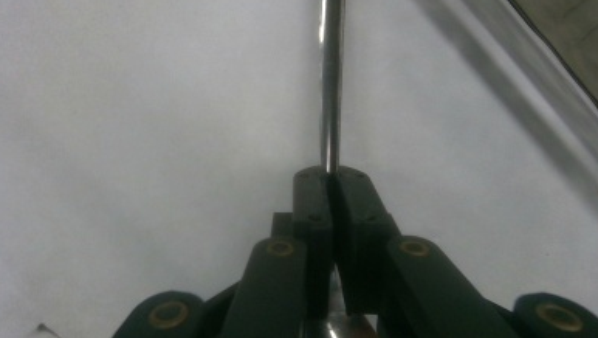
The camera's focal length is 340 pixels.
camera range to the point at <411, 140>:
12 cm
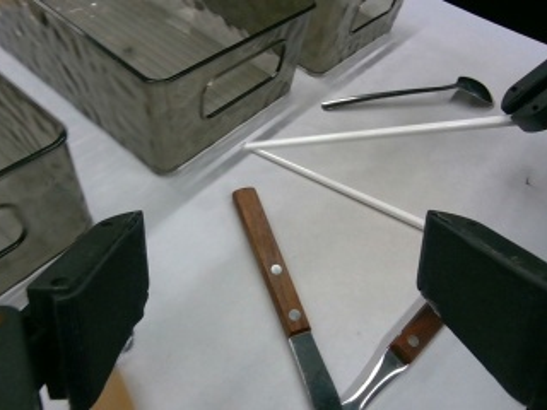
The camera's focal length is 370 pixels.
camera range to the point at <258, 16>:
30 cm
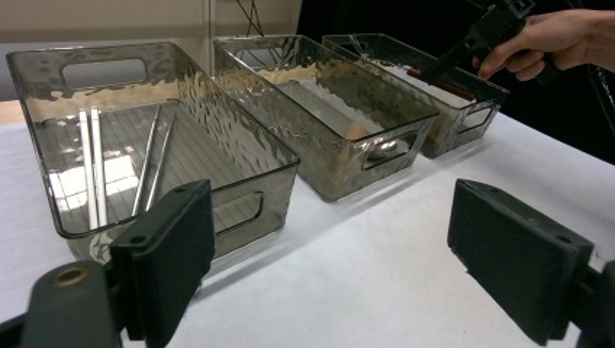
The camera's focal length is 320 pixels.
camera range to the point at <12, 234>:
23 cm
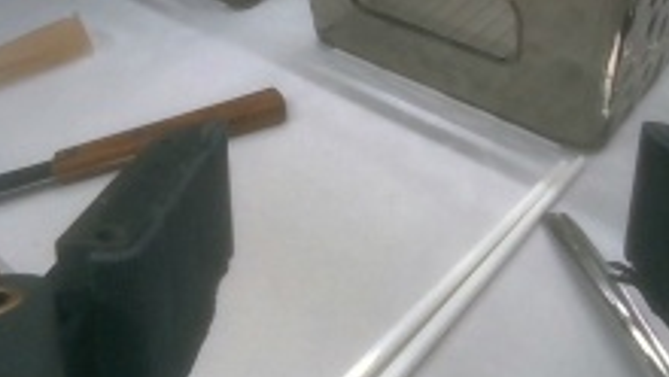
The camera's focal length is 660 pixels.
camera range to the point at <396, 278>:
23 cm
